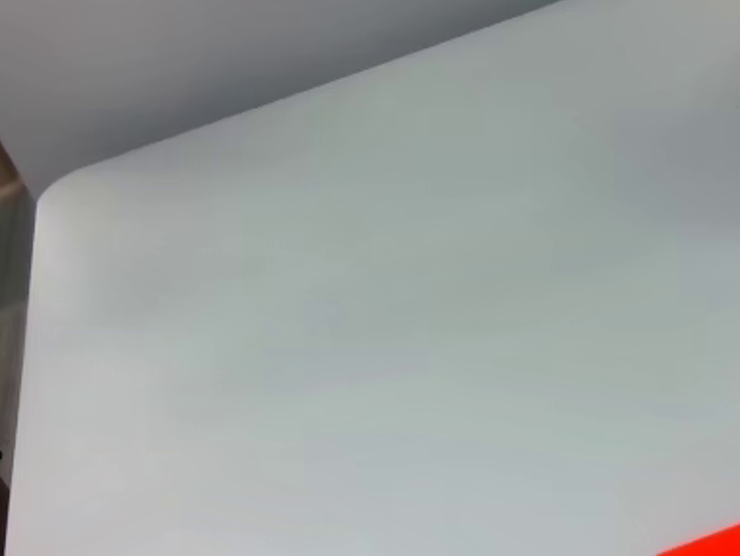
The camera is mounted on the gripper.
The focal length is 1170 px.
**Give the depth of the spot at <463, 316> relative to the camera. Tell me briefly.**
The spot at <463, 316> is at a depth of 50.5 cm.

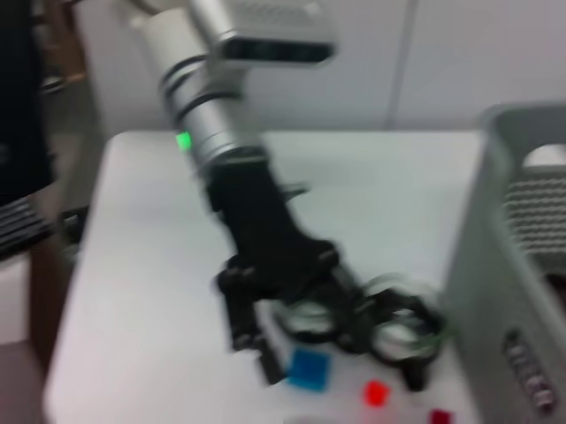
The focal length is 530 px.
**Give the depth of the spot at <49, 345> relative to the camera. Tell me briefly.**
The spot at <49, 345> is at a depth of 79.6 cm.

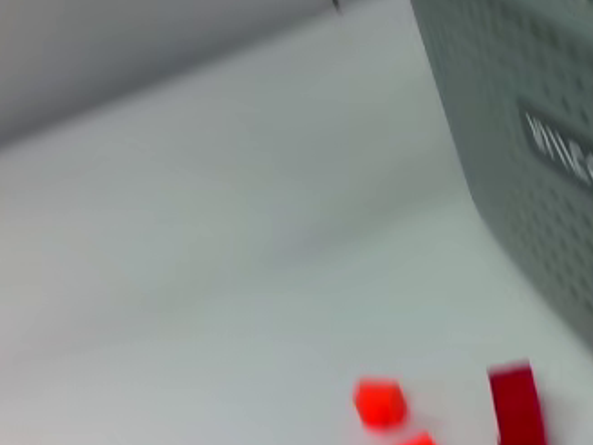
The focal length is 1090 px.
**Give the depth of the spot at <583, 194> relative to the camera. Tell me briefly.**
The spot at <583, 194> is at a depth of 31.5 cm.

